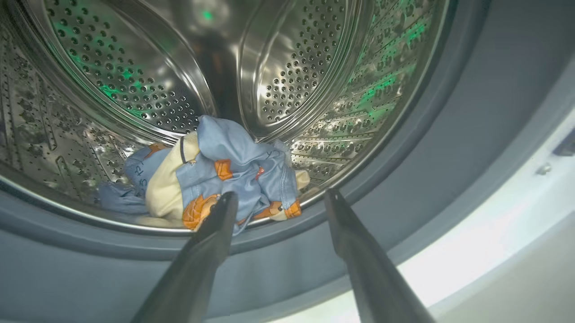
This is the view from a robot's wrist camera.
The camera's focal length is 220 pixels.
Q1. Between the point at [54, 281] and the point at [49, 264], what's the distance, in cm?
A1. 1.3 cm

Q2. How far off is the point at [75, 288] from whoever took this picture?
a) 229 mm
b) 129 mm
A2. b) 129 mm

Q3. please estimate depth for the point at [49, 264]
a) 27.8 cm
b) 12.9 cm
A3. b) 12.9 cm

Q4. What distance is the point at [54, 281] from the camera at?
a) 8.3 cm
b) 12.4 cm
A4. b) 12.4 cm

